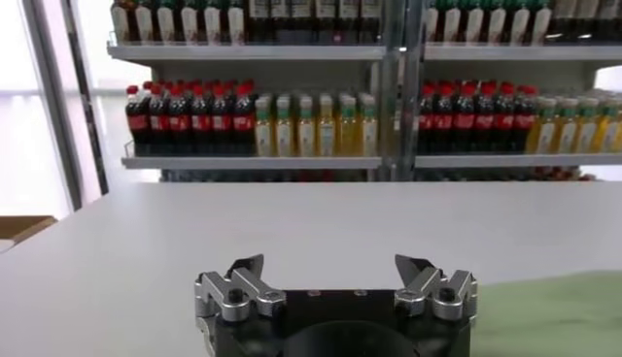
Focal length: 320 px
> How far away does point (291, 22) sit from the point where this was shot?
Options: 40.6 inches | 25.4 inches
40.6 inches
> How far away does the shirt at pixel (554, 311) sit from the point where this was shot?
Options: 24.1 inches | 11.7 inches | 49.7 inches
11.7 inches
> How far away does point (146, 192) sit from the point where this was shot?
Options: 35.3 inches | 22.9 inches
22.9 inches
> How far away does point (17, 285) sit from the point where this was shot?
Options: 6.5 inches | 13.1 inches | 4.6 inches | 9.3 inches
13.1 inches
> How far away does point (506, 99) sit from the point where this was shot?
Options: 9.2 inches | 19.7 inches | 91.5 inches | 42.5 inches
42.5 inches
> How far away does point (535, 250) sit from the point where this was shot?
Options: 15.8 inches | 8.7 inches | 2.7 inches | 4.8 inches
15.8 inches
